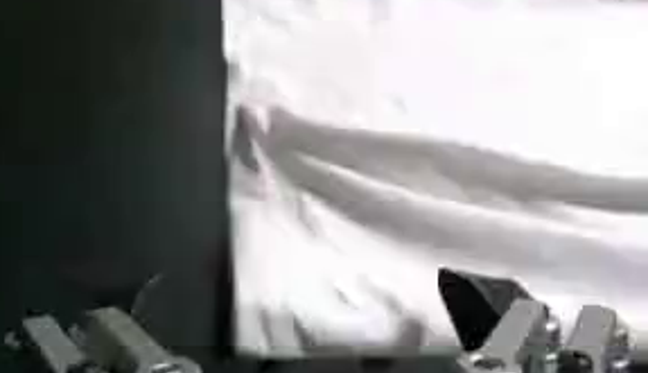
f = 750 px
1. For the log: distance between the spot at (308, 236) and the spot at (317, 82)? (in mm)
Around 133 mm.
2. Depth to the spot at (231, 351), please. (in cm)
Around 23.8 cm.
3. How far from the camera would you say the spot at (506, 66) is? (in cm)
Around 41.6 cm.
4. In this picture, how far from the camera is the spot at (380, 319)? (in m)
Around 0.240 m.
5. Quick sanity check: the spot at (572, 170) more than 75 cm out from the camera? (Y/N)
N.
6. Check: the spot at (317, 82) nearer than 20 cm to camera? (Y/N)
N.
